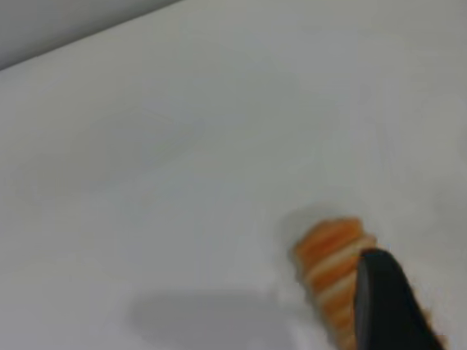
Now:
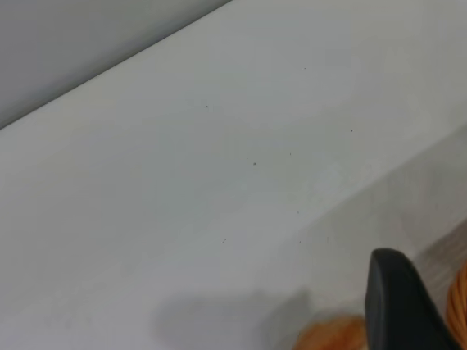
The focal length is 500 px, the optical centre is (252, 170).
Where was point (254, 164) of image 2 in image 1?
[287, 97]
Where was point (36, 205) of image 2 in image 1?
[103, 104]
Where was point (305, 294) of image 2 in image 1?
[316, 205]
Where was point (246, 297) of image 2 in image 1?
[268, 200]
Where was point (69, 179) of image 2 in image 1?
[132, 88]
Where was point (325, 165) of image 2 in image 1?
[346, 106]
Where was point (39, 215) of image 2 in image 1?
[105, 113]
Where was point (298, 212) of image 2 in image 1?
[319, 141]
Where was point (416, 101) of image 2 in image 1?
[429, 64]
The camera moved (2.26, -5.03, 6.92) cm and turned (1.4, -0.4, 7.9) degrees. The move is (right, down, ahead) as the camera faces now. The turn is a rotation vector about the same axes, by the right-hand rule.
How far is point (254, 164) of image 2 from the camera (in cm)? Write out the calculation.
In image 1: (287, 97)
Lens distortion: small
Without the rotation = (287, 97) rotated by (-1.4, 0.4, -7.9) degrees = (281, 105)
Shift in y = 105 − 164 = -59 px
Pixels from centre = 105 − 170 = -65 px
Depth = (focal length × move down − pixels from centre × move ahead) ÷ shift = (500 × (-5.03) − (-65) × 6.92) ÷ (-59) = (-2515 − (-449.8)) ÷ (-59) = -2065.2 ÷ (-59) = 35.0 cm
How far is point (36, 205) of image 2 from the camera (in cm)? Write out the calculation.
In image 1: (103, 104)
Lens distortion: small
Without the rotation = (103, 104) rotated by (-1.4, 0.4, -7.9) degrees = (100, 137)
Shift in y = 137 − 205 = -68 px
Pixels from centre = 137 − 170 = -33 px
Depth = (focal length × move down − pixels from centre × move ahead) ÷ shift = (500 × (-5.03) − (-33) × 6.92) ÷ (-68) = (-2515 − (-228.36)) ÷ (-68) = -2286.64 ÷ (-68) = 33.6 cm
